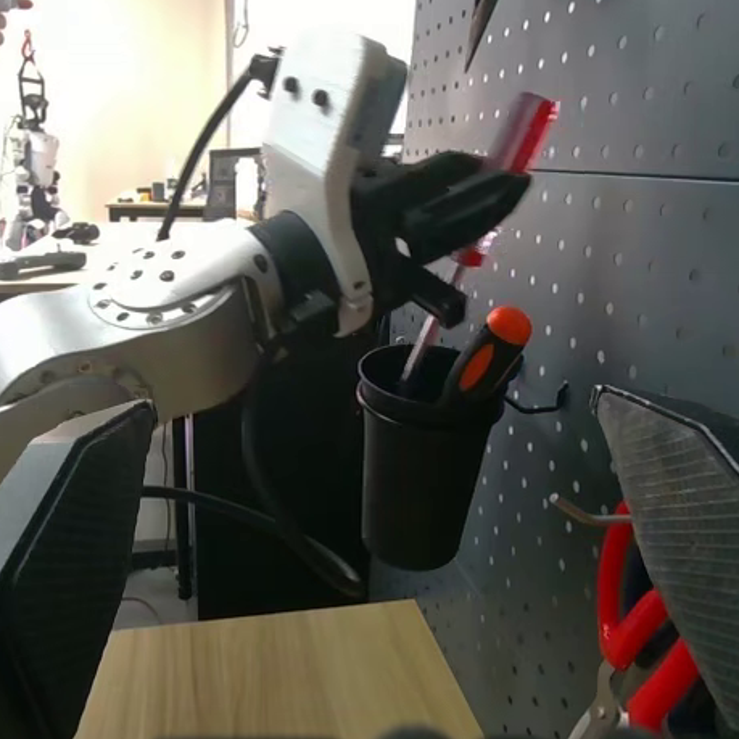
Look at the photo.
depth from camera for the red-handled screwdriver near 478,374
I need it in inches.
About 12.6in.
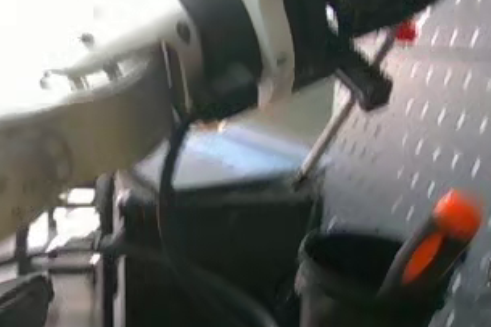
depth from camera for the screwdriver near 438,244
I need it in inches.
About 11.9in.
